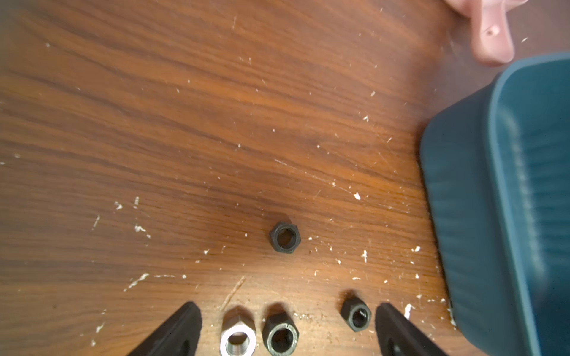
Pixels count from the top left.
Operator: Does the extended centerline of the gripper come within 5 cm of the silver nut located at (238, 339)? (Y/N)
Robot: N.
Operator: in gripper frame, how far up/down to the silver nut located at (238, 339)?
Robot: Down 6.2 cm.
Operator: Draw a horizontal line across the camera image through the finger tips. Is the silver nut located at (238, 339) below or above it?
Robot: Below.
